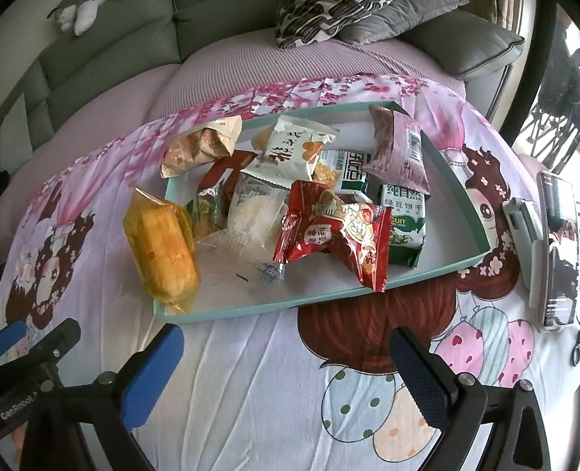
**Question:** The red packet seen at column 336, row 234 is how far from the camera? A rough figure will do. Write numbers in words.
**Answer:** one hundred fifty-two millimetres

**Question:** Work out how far the yellow cake pack seen at column 161, row 248 is from the camera's viewpoint. A rough figure will do. Write numbers in words.
**Answer:** one hundred sixty-seven millimetres

**Question:** Find the distance between the mauve packet seen at column 398, row 151 and the white packet seen at column 292, row 147. A rough figure will do. Write numbers in words.
**Answer:** ninety-seven millimetres

**Question:** In this image, is the beige packet seen at column 199, row 147 over 380 millimetres away from the camera? (Y/N)
**Answer:** N

**Question:** Could you tell me how far apart the green biscuit box seen at column 402, row 219 and the tray seen at column 398, row 281 really are? A rough figure will do. Write numbers in words.
**Answer:** fifty-three millimetres

**Question:** Depth to the white packet seen at column 292, row 147, please. A rough figure will do. Write numbers in words.
**Answer:** two hundred eighteen millimetres

**Question:** Distance between the beige packet seen at column 199, row 147 and the point at column 355, row 448 please
A rough figure will do. Write numbers in words.
**Answer:** three hundred eight millimetres

